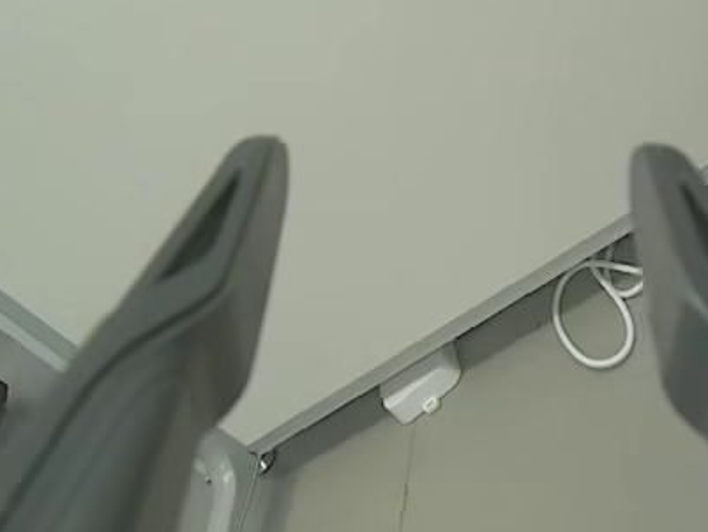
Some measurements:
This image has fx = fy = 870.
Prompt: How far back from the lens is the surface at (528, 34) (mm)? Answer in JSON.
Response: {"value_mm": 713}

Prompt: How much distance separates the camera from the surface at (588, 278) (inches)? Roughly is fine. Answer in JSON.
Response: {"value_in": 37}

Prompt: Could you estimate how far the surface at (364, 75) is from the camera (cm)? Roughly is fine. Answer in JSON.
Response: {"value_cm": 76}

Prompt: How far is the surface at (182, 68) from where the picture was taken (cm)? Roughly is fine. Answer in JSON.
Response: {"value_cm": 78}

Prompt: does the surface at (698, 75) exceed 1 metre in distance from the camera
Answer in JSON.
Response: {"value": false}

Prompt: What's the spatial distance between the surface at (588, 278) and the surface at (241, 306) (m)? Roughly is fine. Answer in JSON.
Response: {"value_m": 0.89}

